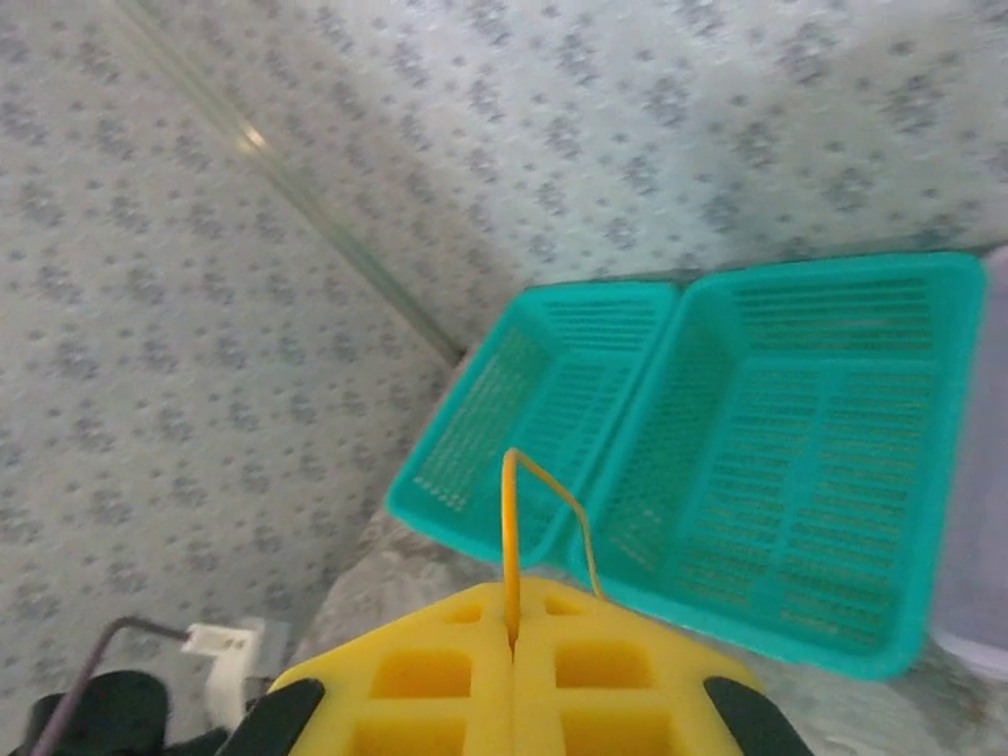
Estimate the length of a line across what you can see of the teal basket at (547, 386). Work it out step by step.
Actual span ~ 35.3 cm
Edge pixels: (452, 545), (619, 284)
Span in pixels = sqrt((619 - 452)**2 + (545 - 284)**2) = 310 px
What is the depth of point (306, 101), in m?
0.73
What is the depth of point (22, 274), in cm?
65.7
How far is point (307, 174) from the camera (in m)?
0.86
